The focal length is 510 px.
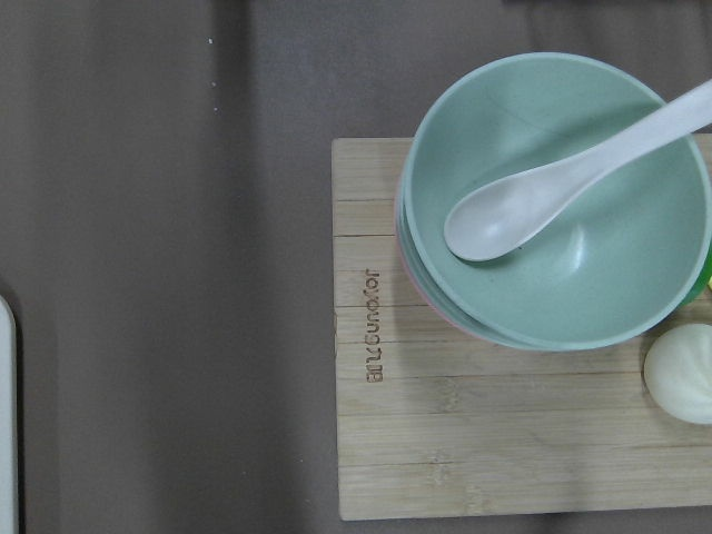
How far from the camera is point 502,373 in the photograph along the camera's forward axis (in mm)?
325

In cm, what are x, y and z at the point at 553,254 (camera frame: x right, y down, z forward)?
(10.5, -0.6, 27.7)

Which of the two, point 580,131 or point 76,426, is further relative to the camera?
point 76,426

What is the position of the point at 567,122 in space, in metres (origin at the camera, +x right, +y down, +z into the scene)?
(0.110, -0.074, 0.268)

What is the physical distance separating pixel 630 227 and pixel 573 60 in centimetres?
8.9

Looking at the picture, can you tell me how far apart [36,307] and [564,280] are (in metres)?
0.321

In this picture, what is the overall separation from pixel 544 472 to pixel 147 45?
0.379 meters

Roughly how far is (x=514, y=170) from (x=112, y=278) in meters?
0.257

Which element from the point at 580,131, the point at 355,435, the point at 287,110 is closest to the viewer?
the point at 580,131

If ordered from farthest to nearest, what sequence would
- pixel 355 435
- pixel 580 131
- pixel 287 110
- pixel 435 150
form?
pixel 287 110 > pixel 355 435 > pixel 580 131 > pixel 435 150

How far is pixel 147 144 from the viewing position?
338mm

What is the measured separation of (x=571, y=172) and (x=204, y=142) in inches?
8.91

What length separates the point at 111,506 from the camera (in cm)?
32.1

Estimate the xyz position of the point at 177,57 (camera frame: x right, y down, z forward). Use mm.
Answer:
(-120, -139, 343)

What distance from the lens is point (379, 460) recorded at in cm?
31.9

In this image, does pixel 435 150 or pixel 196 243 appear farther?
pixel 196 243

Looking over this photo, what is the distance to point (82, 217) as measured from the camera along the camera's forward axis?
1.097ft

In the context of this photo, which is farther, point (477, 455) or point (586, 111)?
point (477, 455)

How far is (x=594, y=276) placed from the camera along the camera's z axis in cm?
26.5

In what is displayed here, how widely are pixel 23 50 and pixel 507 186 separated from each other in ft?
1.072

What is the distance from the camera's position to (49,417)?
1.066ft

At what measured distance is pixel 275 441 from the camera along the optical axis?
0.325 m

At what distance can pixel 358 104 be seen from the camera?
1.125ft
